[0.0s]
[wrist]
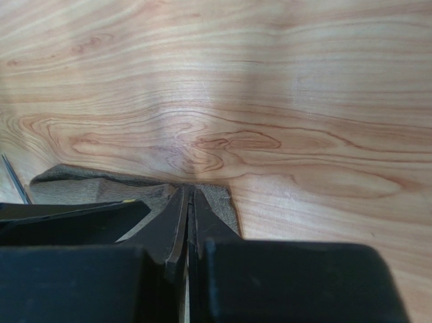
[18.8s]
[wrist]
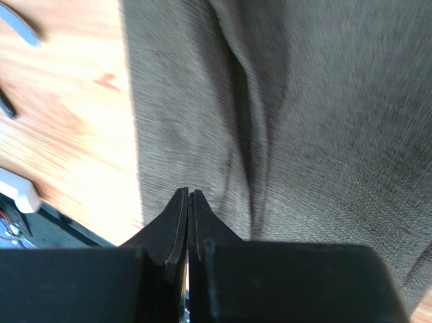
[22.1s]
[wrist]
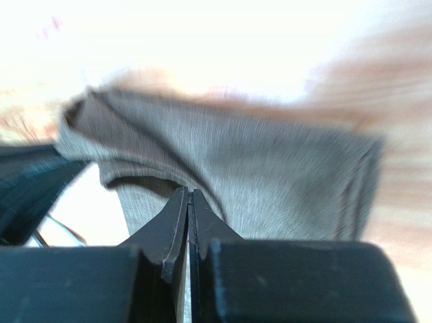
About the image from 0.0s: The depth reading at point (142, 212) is 17 cm.
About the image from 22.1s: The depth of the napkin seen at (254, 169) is 16 cm.
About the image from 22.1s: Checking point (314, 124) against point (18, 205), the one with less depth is point (314, 124).
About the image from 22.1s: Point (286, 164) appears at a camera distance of 15 cm.
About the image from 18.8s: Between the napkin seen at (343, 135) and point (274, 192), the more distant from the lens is point (274, 192).
